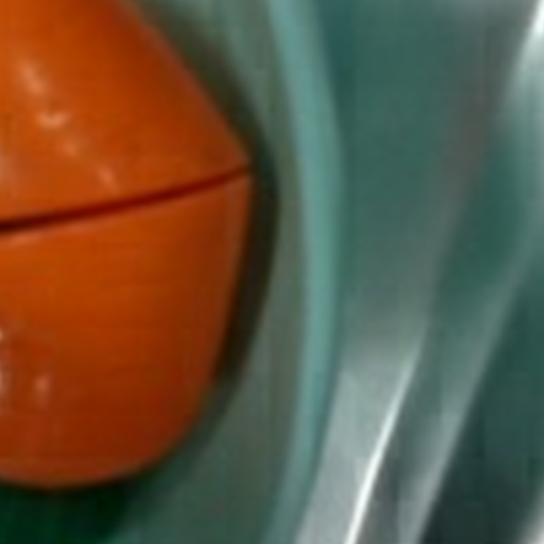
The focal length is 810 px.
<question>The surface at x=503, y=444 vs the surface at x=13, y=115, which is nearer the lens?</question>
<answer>the surface at x=13, y=115</answer>
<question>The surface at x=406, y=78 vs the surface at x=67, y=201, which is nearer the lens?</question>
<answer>the surface at x=67, y=201</answer>
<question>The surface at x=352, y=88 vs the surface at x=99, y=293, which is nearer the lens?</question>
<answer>the surface at x=99, y=293</answer>
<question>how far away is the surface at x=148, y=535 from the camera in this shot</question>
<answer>93 mm</answer>
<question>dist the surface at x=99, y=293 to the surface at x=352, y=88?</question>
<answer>40 mm</answer>
